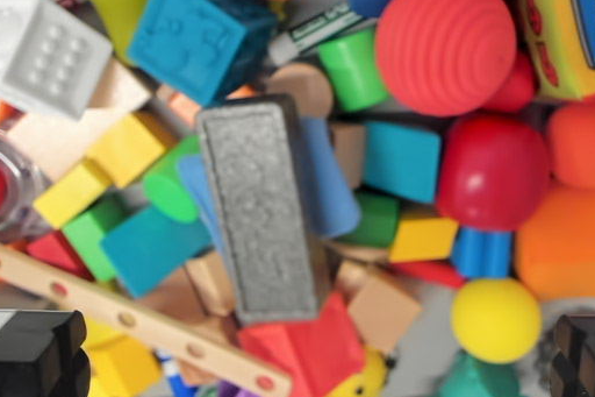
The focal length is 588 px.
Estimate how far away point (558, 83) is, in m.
0.359
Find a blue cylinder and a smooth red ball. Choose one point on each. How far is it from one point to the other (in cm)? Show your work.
Blue cylinder: at (329, 178), depth ≈ 33.9 cm
Smooth red ball: at (494, 173), depth ≈ 36.1 cm
Offset across the image ≈ 10.1 cm
Depth offset = 36.1 - 33.9 = 2.2 cm
Distance = √(offset across the image² + depth offset²) = √(10.1² + 2.2²) = 10.3 cm
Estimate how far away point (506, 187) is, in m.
0.363
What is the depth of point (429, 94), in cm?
33.0
